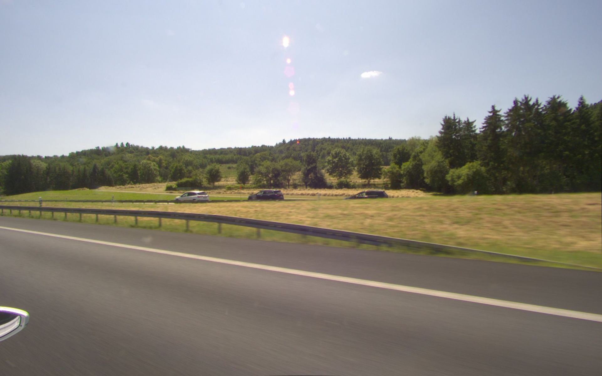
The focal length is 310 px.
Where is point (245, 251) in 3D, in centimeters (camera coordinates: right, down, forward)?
(-149, 150, 825)

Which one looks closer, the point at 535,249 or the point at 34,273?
the point at 34,273

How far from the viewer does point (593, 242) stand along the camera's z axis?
9.26 m

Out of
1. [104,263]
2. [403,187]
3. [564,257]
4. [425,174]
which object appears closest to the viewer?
[104,263]

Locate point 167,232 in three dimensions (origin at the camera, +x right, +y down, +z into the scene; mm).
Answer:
(-5515, 1523, 12652)

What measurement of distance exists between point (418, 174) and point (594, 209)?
71.0m

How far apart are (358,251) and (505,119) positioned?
56.4m

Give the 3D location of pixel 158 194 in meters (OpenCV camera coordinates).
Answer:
(-32.68, 0.20, 70.37)

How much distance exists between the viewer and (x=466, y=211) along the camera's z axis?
506 inches

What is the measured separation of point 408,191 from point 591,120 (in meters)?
34.3

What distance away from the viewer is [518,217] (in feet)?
37.9

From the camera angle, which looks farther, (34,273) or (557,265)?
(557,265)

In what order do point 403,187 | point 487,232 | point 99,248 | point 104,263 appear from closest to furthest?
point 104,263 → point 99,248 → point 487,232 → point 403,187

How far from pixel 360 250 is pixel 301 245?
1.83m

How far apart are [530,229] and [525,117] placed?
5330 centimetres

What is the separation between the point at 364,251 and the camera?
8.37 meters

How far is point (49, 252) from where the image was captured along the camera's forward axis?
26.9ft

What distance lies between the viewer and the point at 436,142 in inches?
2736

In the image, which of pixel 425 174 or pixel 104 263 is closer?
pixel 104 263

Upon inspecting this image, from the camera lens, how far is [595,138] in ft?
172

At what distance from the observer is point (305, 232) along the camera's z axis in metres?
10.3

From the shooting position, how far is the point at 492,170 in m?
51.7

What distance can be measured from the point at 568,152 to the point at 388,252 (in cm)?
6296
